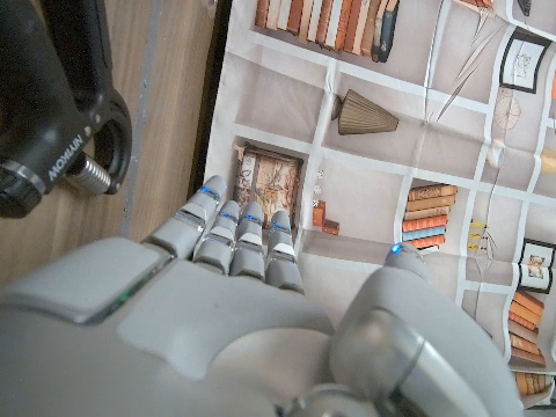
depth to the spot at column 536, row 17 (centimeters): 50.7
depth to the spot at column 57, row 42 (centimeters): 13.7
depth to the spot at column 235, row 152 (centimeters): 45.8
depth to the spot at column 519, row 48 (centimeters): 50.5
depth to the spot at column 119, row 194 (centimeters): 22.9
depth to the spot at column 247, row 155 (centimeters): 46.3
